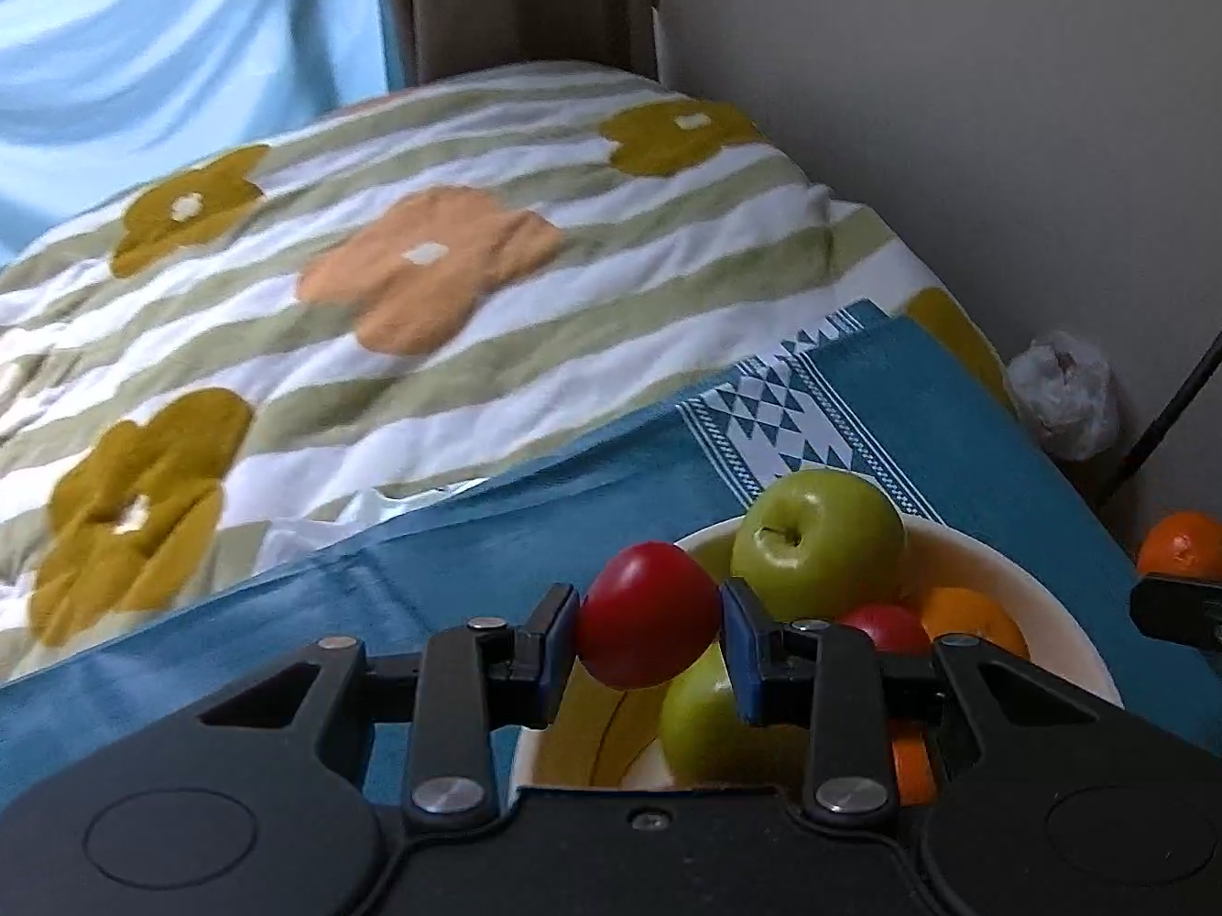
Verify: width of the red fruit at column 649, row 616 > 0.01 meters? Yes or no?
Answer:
yes
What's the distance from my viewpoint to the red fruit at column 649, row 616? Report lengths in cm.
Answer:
13
